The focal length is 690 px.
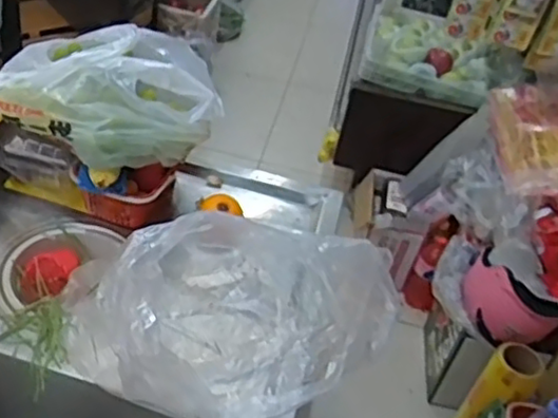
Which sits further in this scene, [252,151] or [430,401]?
[252,151]

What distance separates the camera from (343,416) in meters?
1.76

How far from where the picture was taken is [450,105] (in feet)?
6.56

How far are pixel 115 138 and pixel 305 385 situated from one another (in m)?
0.42

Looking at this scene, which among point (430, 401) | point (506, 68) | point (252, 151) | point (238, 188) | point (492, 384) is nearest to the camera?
point (238, 188)

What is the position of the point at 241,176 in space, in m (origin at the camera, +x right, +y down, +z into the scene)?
(-0.069, -0.056, 1.209)

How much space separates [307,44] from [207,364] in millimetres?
2120

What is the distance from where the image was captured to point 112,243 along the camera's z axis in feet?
3.48

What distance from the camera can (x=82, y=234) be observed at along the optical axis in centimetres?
105.2

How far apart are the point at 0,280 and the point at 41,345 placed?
0.13 m

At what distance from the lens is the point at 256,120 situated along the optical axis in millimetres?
2690

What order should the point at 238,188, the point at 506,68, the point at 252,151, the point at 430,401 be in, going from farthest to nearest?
the point at 252,151 > the point at 506,68 > the point at 430,401 > the point at 238,188

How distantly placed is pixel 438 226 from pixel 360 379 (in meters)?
0.51

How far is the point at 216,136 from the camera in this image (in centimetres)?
261.4

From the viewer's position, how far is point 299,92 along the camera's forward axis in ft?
9.11

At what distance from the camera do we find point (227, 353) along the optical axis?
0.94 m

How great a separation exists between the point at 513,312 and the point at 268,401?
0.92 m

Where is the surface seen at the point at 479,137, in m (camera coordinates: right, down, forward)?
(0.509, -0.184, 1.897)

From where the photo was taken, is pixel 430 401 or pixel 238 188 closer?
pixel 238 188

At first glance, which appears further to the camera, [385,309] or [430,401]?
[430,401]

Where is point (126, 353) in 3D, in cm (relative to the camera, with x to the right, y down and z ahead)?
(-17.1, 16.1, 75.8)

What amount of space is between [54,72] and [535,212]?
117.3 centimetres

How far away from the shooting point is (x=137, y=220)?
1084mm
